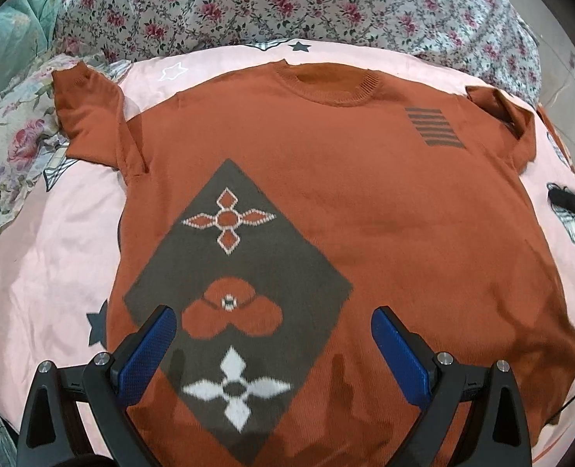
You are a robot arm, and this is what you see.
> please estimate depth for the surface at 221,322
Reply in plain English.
From the lens, the surface at 221,322 is about 15.4cm away.
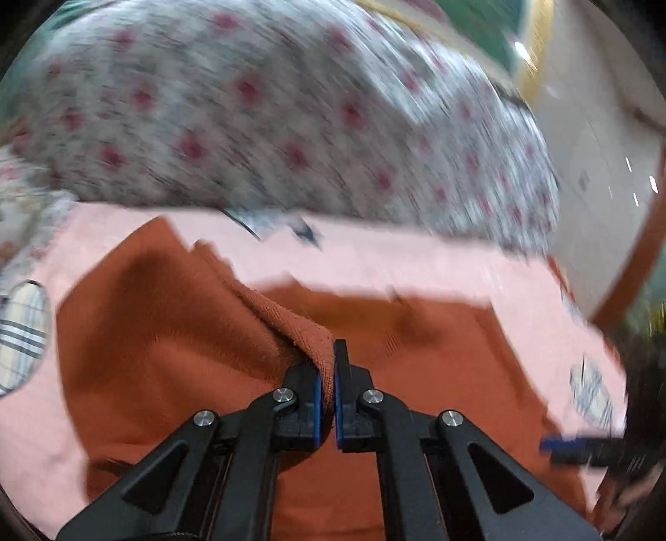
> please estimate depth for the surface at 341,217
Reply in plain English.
From the lens, the surface at 341,217 is about 41.9cm away.
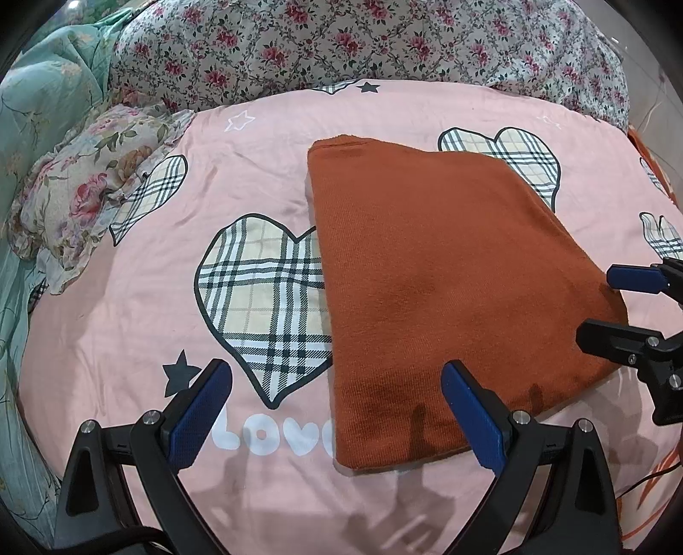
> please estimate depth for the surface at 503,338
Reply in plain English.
From the lens, the surface at 503,338 is about 14.4cm away.
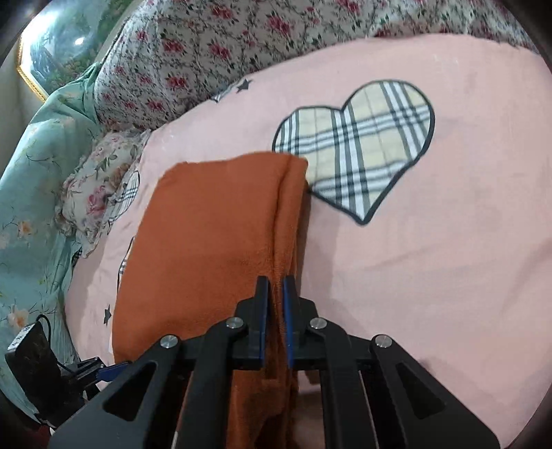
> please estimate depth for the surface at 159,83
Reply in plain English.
From the lens, the surface at 159,83 is about 39.4cm away.
